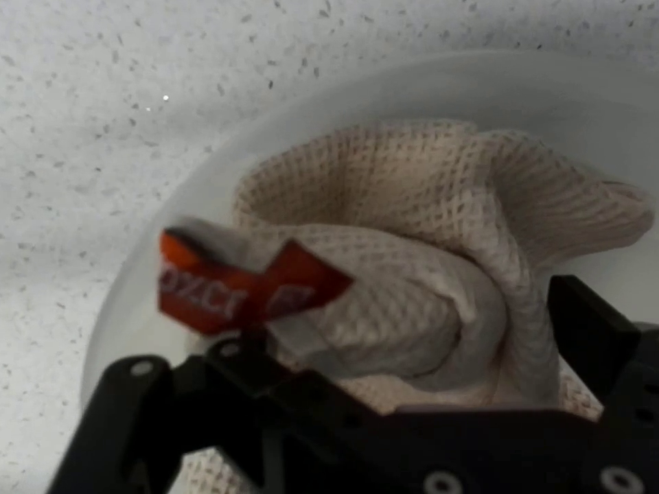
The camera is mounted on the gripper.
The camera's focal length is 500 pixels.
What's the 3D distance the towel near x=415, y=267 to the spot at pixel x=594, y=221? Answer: 6.1 centimeters
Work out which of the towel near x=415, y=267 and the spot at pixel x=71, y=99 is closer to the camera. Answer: the towel near x=415, y=267
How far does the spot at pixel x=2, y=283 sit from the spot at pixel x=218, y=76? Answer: 11.6 centimeters
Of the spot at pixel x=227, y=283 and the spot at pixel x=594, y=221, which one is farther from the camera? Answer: the spot at pixel x=594, y=221
